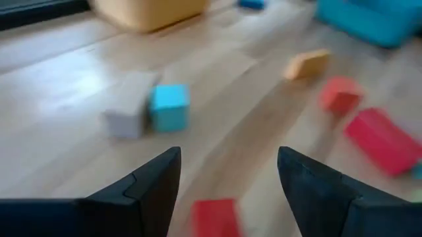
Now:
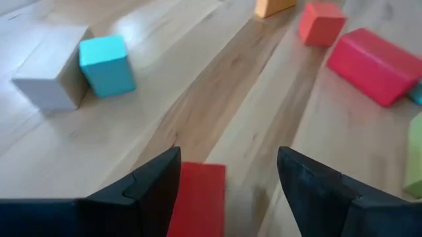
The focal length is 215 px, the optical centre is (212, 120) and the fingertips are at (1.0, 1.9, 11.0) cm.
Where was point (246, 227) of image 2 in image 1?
out of view
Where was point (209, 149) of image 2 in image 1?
[244, 191]
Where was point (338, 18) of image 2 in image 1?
[354, 95]
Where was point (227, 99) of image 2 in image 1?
[261, 148]
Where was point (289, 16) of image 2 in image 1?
[314, 81]
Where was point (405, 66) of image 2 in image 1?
[406, 148]
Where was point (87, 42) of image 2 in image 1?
[159, 88]
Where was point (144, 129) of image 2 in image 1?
[193, 162]
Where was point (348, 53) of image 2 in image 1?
[362, 128]
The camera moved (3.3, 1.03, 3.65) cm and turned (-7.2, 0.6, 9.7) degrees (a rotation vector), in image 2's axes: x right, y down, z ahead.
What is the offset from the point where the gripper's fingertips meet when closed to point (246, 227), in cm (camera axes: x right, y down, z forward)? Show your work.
Same point in image 1: out of view, so can't triangulate
Depth ≈ 11.3 cm
Right of the camera = (x − centre x) × depth ÷ focal length = (246 − 212) × 11.3 ÷ 215 = 1.8 cm
Down from the camera = (y − centre y) × depth ÷ focal length = (227 − 120) × 11.3 ÷ 215 = 5.6 cm
Offset = (right, down, depth) − fingertips = (1.8, 5.6, 11.3) − (1.0, 1.9, 11.0) = (0.8, 3.7, 0.3) cm
Is that point where the fingertips would close? no
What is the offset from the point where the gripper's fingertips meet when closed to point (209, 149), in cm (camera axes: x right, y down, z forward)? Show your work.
Same point in image 1: (244, 191)
Lens distortion: small
With the camera's turn undone = (244, 191) rotated by (7.2, -0.6, -9.7) degrees = (250, 156)
Parallax in x = 250 − 209 = 41 px
Pixels from centre = 250 − 212 = 38 px
Depth = (focal length × move right − pixels from centre × move ahead) ÷ parallax = (215 × 3.3 − 38 × 3.65) ÷ 41 = (709.5 − 138.7) ÷ 41 = 570.8 ÷ 41 = 13.9 cm
Right of the camera = (x − centre x) × depth ÷ focal length = (209 − 212) × 13.9 ÷ 215 = -0.2 cm
Down from the camera = (y − centre y) × depth ÷ focal length = (149 − 120) × 13.9 ÷ 215 = 1.9 cm
Offset = (right, down, depth) − fingertips = (-0.2, 1.9, 13.9) − (1.0, 1.9, 11.0) = (-1.2, 0.0, 2.9) cm
Is that point where the fingertips would close? no
